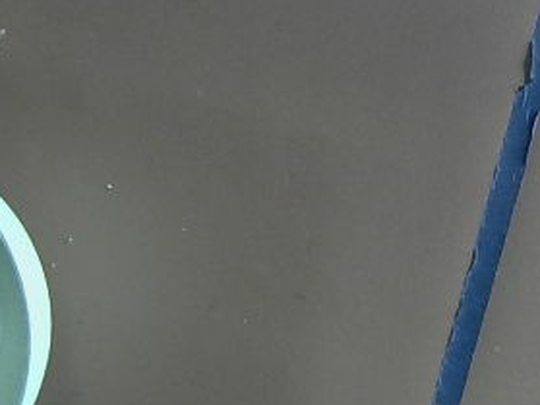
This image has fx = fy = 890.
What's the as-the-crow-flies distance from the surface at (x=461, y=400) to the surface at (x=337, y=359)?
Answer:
It comes to 47 mm.
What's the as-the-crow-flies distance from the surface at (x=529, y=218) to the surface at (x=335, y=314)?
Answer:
It comes to 77 mm.
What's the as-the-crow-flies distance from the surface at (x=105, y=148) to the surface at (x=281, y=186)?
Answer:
It comes to 64 mm.
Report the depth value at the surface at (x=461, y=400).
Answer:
Roughly 313 mm from the viewpoint.
